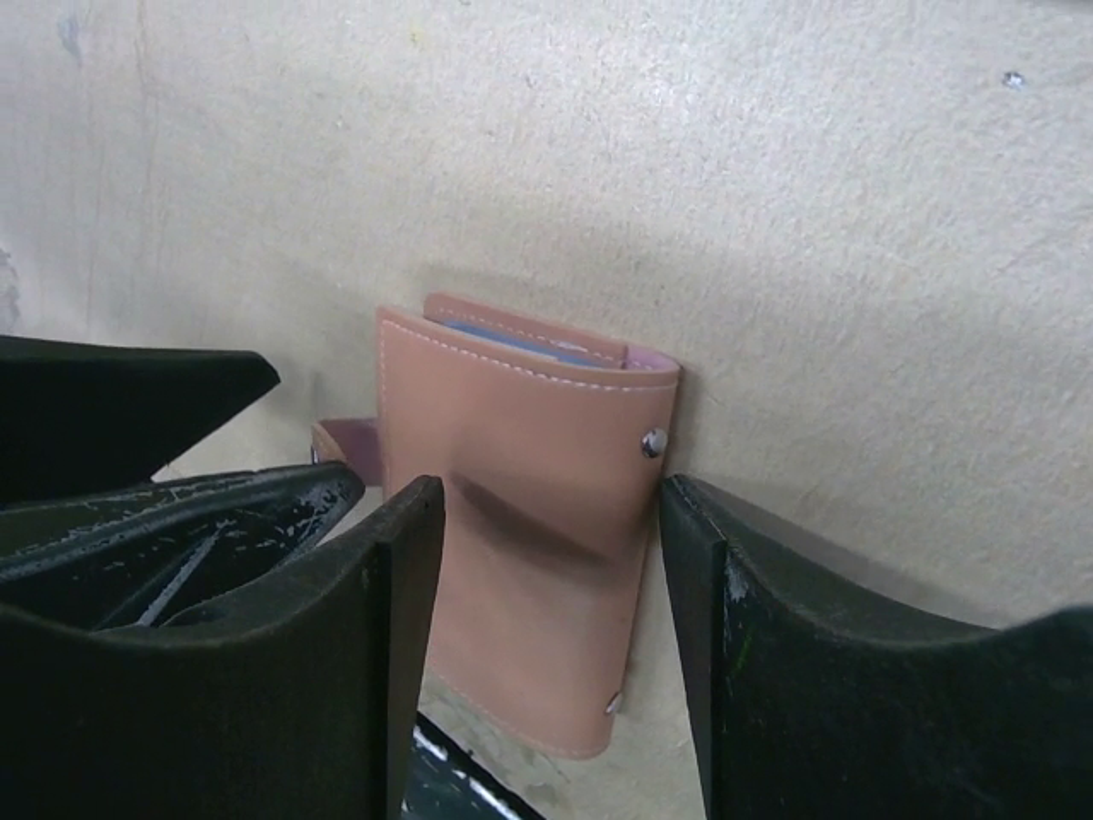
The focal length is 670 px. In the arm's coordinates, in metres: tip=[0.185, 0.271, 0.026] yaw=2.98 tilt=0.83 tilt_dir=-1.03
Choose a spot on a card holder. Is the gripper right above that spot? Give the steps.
Card holder: at (543, 445)
Spot straight below the gripper: (552, 490)
Offset right in the picture ≈ 0.000 m
Offset up in the picture ≈ 0.011 m
Picture right, in the arm's axes = (cos(yaw), sin(yaw)) = (cos(2.98), sin(2.98)) = (-0.987, 0.161)
Picture up, in the arm's axes = (-sin(yaw), cos(yaw)) = (-0.161, -0.987)
Move = offset right * picture right + offset up * picture up = 0.000 * (-0.987, 0.161) + 0.011 * (-0.161, -0.987) = (-0.002, -0.011) m
Goal = tip + move = (0.185, 0.271) + (-0.002, -0.011) = (0.183, 0.260) m
Distance to move = sqrt((-0.002)^2 + (-0.011)^2) = 0.011 m
Lined up (within 0.02 m)? 0.011 < 0.02, so yes
